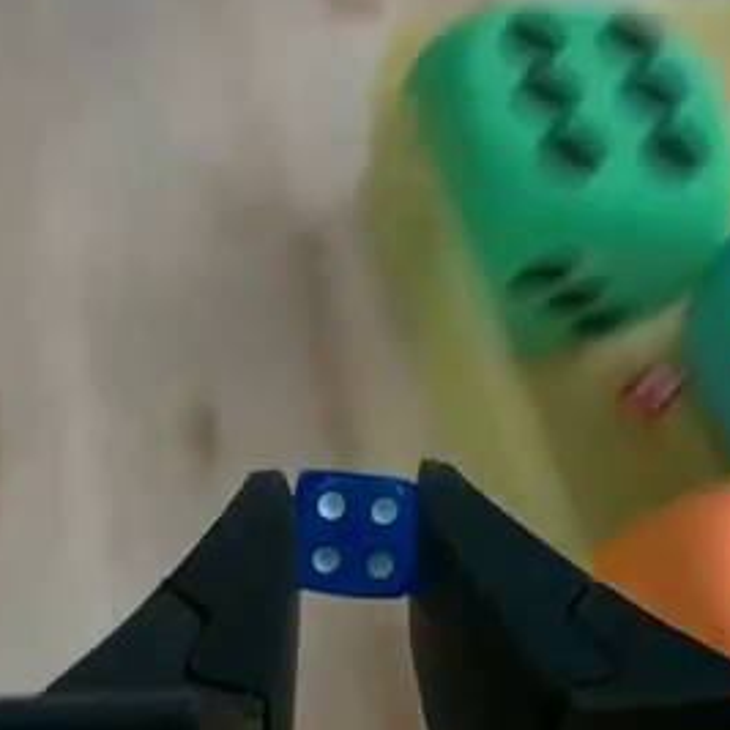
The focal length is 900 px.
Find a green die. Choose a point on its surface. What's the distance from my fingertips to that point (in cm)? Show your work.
Where the fingertips would meet: pixel (372, 525), depth ≈ 10.9 cm
Green die: pixel (570, 102), depth ≈ 23.0 cm
Ahead = object depth - fingertip depth = 23.0 - 10.9 = 12.1 cm
Right of the fingertips ≈ 6.3 cm
Down from the fingertips ≈ -8.9 cm
Distance = sqrt(ahead^2 + right^2 + down^2) = sqrt(12.1^2 + 6.3^2 + (-8.9)^2) = 16.3 cm
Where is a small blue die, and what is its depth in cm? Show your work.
Position in the image: (351, 507)
Edges: (355, 474), (355, 594)
Size in the image = 594 - 474 = 120 px
Real size ≈ 1.4 cm
Distance from the camera = focal length * real size / size in the image = 900 * 1.4 / 120 = 10.5 cm
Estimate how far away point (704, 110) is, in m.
0.235
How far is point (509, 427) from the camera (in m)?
0.224
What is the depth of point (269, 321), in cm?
28.6
